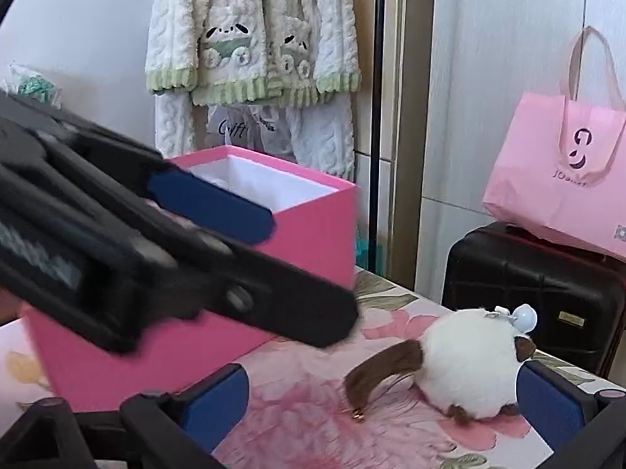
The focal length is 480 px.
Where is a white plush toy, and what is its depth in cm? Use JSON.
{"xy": [463, 363], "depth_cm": 29.5}
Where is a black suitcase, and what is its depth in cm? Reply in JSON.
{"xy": [583, 298], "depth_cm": 76.6}
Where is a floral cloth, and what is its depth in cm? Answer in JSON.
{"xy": [298, 444], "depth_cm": 28.9}
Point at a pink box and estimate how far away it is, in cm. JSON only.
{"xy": [312, 206], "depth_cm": 37.1}
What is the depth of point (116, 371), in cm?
27.1
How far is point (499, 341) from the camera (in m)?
0.303
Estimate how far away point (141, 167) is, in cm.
17.0
